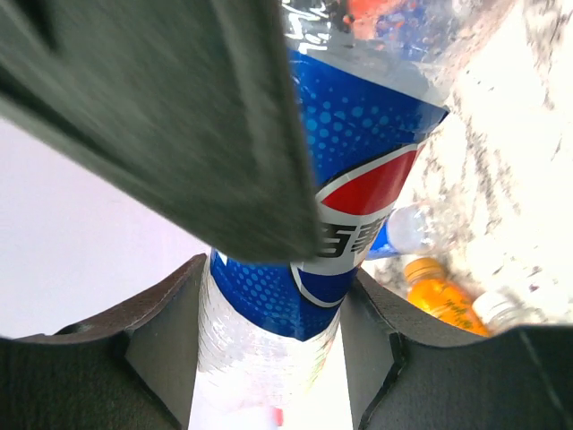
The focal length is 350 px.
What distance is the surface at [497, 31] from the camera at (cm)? approx. 33.7 cm
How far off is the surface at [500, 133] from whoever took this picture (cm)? approx. 33.6 cm
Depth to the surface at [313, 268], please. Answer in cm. approx. 9.4 cm
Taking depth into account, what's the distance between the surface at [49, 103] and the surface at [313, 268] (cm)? approx. 7.0 cm
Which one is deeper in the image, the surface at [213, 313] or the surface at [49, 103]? the surface at [213, 313]
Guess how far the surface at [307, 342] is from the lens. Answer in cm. approx. 11.6 cm
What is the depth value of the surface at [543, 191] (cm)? approx. 30.3 cm
